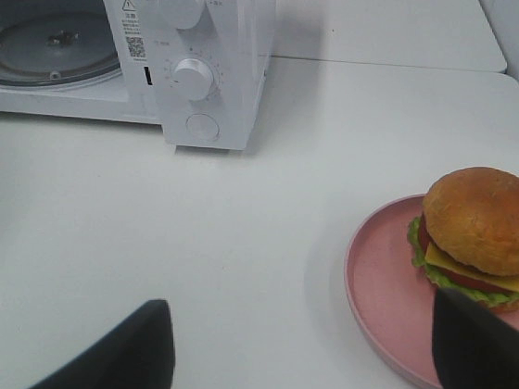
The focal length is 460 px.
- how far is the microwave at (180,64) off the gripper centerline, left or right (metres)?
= 0.107 to the left
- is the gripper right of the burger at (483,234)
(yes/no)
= No.
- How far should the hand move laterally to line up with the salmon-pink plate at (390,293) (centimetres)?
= 8.4 to the right
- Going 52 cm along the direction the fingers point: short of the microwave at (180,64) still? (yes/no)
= No.
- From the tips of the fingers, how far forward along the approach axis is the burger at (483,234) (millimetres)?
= 228
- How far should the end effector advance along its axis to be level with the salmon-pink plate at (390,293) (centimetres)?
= 26.2
